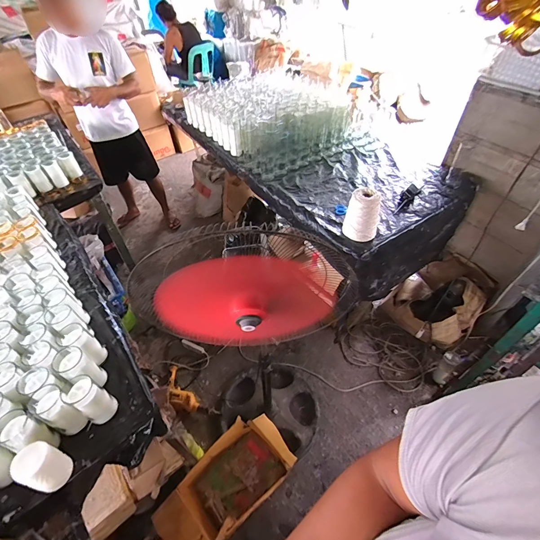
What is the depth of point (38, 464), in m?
0.602
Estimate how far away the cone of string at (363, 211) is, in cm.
118.1
